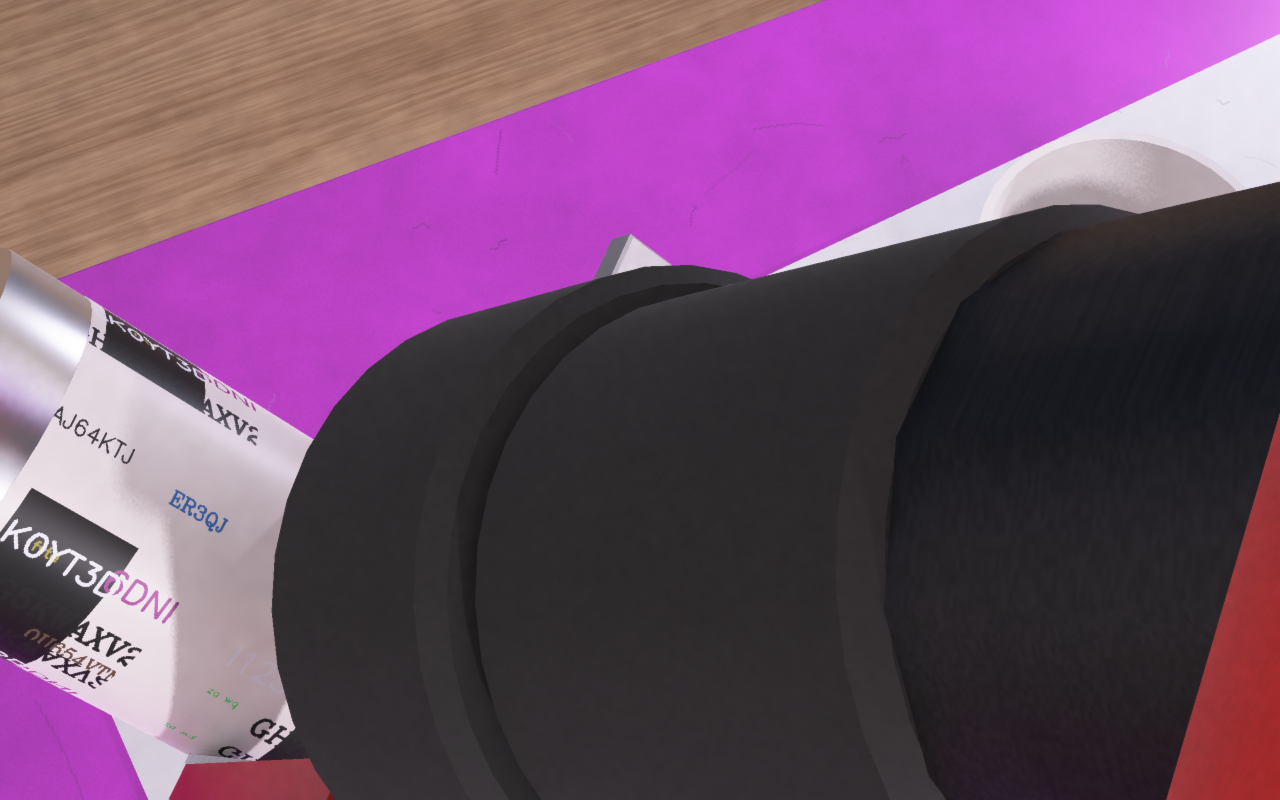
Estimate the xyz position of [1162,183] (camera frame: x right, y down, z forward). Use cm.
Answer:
(16.1, -6.7, 61.1)

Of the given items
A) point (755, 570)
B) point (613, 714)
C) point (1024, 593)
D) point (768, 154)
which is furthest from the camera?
point (768, 154)

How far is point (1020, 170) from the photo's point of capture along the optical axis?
1.957ft

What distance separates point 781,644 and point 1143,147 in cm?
45.7

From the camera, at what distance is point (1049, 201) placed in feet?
2.030

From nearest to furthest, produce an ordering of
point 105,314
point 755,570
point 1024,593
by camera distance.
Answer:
point 1024,593 < point 755,570 < point 105,314

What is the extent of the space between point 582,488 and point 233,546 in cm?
12.6

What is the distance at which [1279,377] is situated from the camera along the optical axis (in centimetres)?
14.3

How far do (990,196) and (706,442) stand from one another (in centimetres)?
41.5

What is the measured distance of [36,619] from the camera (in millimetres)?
313

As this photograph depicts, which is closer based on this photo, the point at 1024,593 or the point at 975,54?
the point at 1024,593

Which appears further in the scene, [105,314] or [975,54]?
[975,54]

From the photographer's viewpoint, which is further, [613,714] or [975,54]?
[975,54]

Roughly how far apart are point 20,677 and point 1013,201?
1.111 feet

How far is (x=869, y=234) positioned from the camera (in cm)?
68.7

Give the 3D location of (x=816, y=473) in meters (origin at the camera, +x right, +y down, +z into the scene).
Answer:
(0.016, 0.007, 0.178)

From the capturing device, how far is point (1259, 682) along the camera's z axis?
0.121 meters

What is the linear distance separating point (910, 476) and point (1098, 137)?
45.4cm

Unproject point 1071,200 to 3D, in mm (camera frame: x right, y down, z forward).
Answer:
(136, -63, 622)

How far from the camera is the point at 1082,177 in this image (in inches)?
24.19

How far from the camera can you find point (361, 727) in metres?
0.241

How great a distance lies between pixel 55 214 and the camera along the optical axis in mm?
1725

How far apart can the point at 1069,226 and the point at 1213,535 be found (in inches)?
2.14
